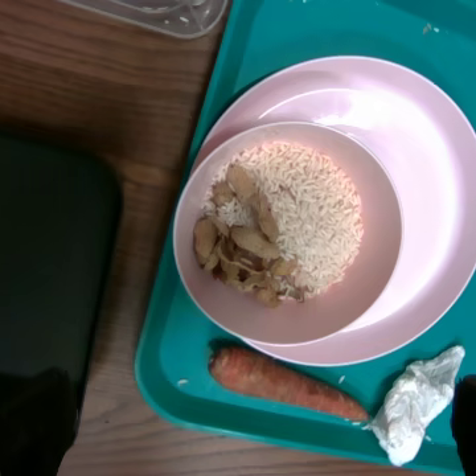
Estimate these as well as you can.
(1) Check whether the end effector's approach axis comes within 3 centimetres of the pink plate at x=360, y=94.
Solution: No
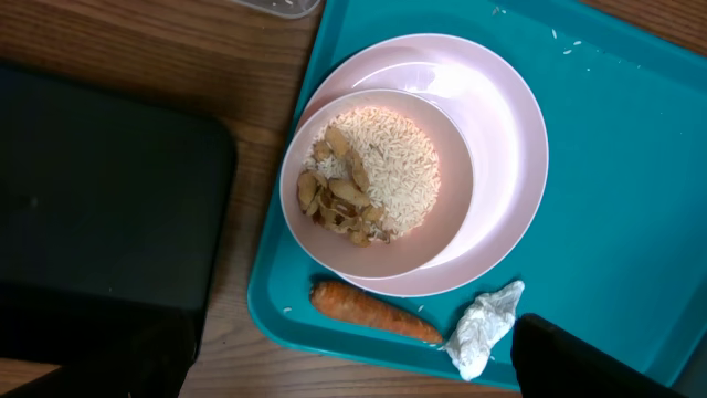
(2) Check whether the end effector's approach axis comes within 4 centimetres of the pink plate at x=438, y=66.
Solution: No
